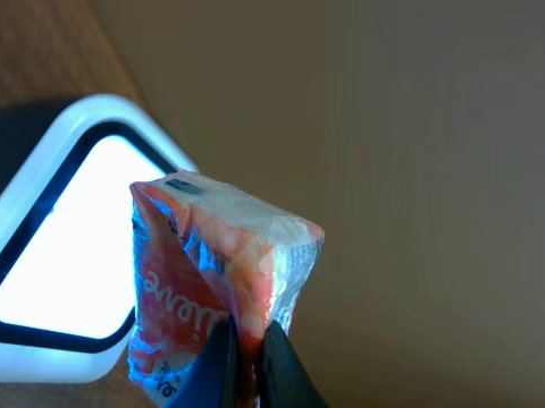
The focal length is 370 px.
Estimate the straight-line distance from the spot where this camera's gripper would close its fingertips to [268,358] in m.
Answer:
0.023

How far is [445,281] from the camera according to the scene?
1.116 ft

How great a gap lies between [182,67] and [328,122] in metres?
0.105

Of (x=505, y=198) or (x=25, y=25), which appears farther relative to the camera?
(x=505, y=198)

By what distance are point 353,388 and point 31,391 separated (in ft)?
1.563

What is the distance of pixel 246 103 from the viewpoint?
253mm

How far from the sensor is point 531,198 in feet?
0.827

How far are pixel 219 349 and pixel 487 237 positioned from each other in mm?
275

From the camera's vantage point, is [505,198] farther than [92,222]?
Yes

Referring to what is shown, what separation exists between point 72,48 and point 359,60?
167mm

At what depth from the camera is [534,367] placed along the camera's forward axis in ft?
1.330

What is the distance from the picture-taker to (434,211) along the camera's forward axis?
28.2cm

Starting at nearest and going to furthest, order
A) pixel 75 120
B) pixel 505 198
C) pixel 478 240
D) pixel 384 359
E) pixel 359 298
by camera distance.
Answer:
pixel 75 120
pixel 505 198
pixel 478 240
pixel 359 298
pixel 384 359

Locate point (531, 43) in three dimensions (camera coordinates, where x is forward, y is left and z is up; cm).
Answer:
(18.6, -12.6, 7.8)

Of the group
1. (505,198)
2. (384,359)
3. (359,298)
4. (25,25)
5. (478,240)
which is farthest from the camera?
(384,359)

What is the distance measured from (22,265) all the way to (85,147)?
4.3 centimetres

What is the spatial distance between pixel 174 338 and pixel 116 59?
20.8 cm

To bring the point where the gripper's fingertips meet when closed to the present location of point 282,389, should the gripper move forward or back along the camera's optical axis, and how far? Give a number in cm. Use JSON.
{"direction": "back", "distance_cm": 3.3}

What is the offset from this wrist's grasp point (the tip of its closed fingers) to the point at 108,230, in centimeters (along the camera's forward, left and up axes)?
(4.1, 5.6, 2.4)

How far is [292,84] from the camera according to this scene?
23.3 centimetres

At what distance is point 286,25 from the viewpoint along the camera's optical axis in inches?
8.16

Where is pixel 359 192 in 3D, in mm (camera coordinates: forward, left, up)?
(286, -66, 9)

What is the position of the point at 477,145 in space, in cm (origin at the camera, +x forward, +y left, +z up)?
(23.3, -12.5, 3.6)

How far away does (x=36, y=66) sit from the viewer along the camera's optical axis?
0.187 meters

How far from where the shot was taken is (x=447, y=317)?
37.9cm

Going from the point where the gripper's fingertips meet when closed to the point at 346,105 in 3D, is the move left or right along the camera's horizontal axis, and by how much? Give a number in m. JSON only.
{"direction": "right", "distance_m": 0.053}

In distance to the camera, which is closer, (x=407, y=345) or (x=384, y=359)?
(x=407, y=345)
